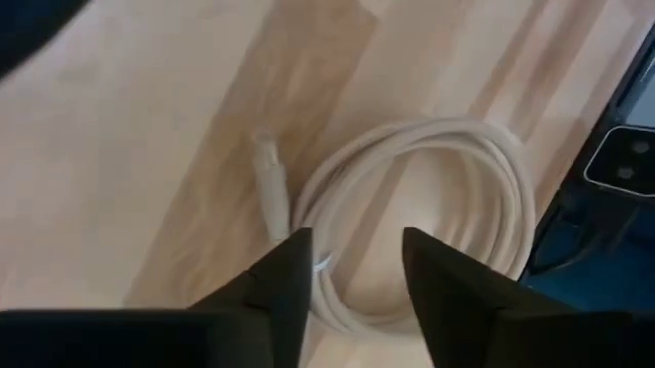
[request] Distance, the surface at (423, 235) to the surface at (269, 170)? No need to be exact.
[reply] Somewhere around 82 mm.
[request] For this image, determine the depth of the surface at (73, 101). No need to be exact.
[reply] Maybe 122 mm.
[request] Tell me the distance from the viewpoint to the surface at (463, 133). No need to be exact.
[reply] Looks like 179 mm.
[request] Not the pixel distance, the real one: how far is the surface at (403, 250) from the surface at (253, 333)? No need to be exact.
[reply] About 67 mm apart.
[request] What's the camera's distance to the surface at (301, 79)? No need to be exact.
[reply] It's 151 mm away.
